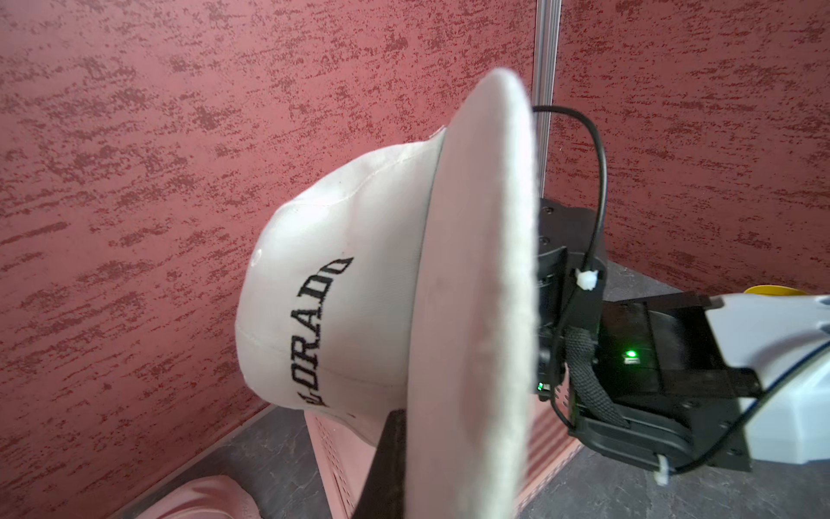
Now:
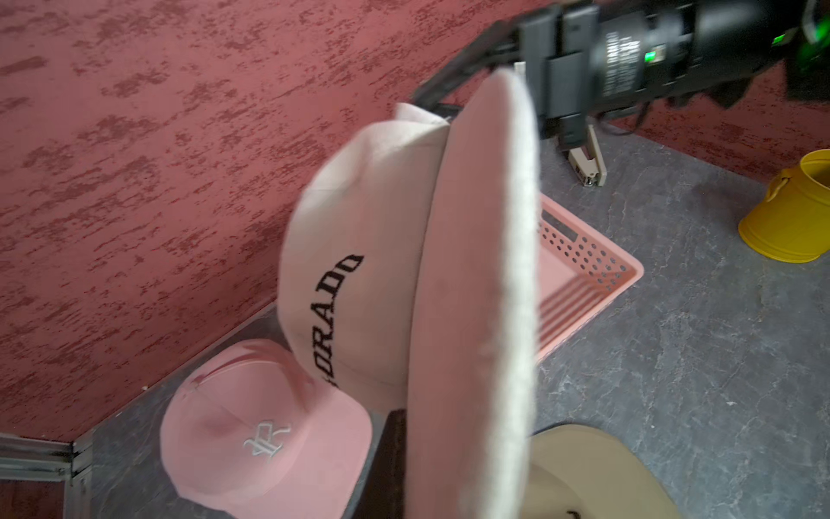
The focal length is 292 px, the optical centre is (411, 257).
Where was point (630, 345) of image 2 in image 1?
[614, 494]
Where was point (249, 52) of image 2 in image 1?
[243, 206]
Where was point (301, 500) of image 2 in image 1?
out of view
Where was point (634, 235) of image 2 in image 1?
hidden
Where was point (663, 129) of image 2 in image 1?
[625, 252]
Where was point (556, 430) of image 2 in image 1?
out of view
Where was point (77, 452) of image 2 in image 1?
out of view
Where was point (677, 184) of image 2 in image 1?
hidden
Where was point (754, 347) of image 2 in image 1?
[750, 501]
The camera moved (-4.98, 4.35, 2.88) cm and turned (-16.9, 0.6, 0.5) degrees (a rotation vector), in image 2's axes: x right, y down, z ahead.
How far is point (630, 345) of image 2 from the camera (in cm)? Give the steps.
In image 1: (614, 494)
Lens distortion: small, but non-square pixels can throw off triangulation
Estimated depth ~ 39.8 cm
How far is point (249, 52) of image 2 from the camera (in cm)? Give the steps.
In image 1: (243, 206)
Lens distortion: small, but non-square pixels can throw off triangulation
Estimated depth ~ 33.6 cm
